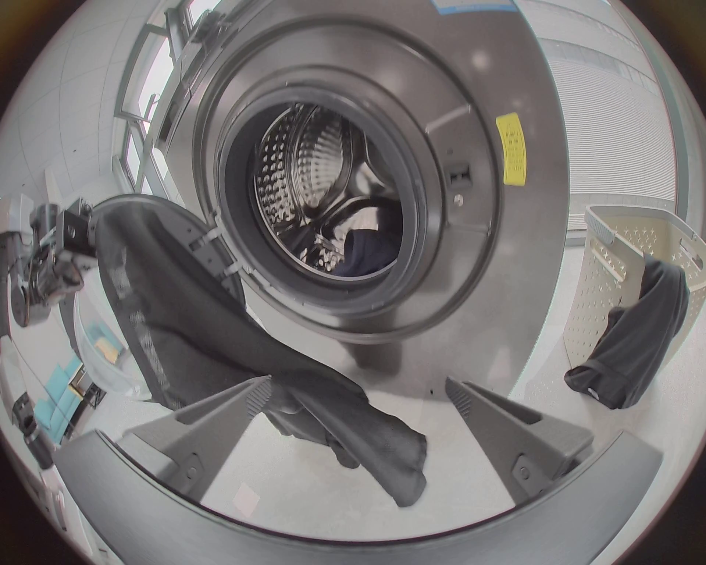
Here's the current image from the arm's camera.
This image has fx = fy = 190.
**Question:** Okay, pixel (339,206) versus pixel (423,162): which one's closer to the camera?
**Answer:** pixel (423,162)

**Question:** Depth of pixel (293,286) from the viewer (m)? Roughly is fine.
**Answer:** 0.35

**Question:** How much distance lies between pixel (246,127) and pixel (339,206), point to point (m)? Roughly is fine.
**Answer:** 0.34

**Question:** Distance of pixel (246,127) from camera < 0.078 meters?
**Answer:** No.

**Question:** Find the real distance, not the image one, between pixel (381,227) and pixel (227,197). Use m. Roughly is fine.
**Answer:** 0.37

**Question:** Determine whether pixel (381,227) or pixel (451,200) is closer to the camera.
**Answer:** pixel (451,200)

